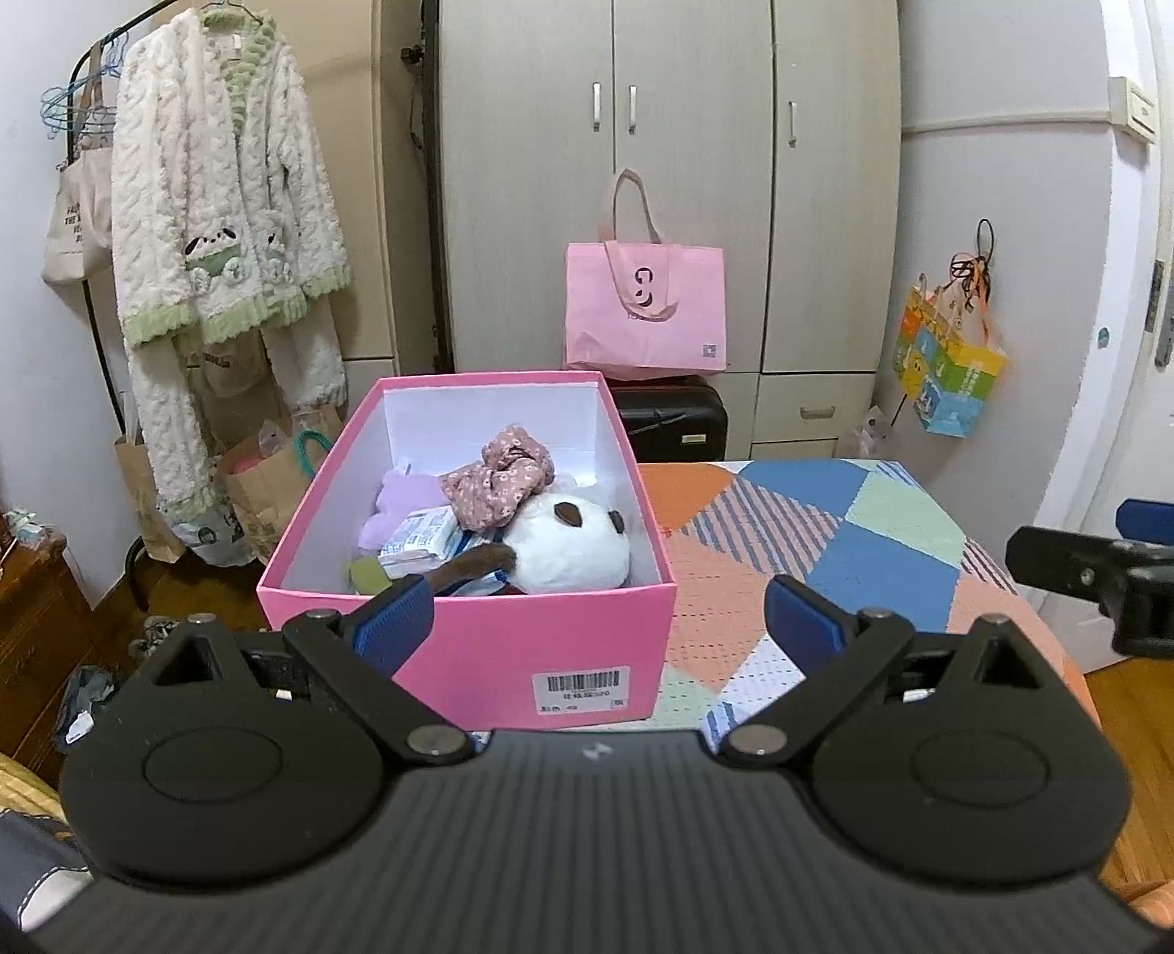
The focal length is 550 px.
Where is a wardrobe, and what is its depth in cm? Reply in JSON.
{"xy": [661, 184], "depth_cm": 101.8}
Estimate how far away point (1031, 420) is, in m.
0.716
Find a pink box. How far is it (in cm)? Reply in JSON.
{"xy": [470, 646], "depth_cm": 24.0}
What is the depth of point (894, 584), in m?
0.385
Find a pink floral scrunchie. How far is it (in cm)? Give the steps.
Location: (500, 478)
Edges: (455, 514), (546, 447)
Span in the image = sqrt((546 - 455)**2 + (514 - 447)**2) = 113 px
Physical span ~ 7.7 cm
Depth = focal length * physical span / span in the image = 550 * 7.7 / 113 = 37.5 cm
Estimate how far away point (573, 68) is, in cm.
88.9
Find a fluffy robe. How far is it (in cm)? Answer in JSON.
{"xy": [221, 221], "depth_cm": 70.6}
